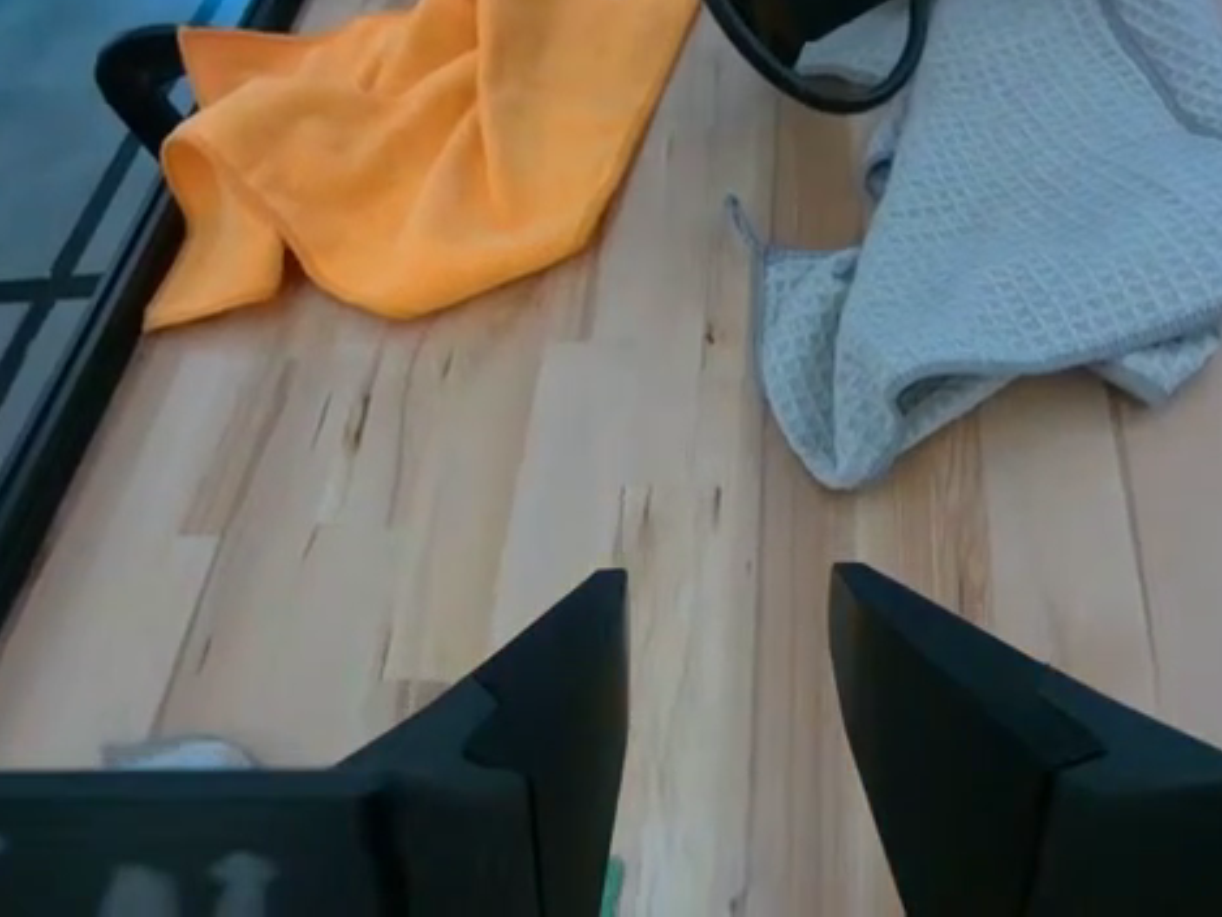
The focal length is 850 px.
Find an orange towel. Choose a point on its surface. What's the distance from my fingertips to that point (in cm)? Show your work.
Where the fingertips would meet: at (725, 604), depth: about 11.0 cm
Orange towel: at (431, 149), depth: about 44.1 cm
Forward = object depth - fingertip depth = 44.1 - 11.0 = 33.1 cm
Right of the fingertips: about -12.3 cm
Down from the fingertips: about -18.0 cm
Total distance = sqrt(forward^2 + right^2 + down^2) = sqrt(33.1^2 + (-12.3)^2 + (-18.0)^2) = 39.6 cm
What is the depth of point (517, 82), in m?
0.448
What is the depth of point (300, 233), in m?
0.411
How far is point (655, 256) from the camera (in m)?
0.380
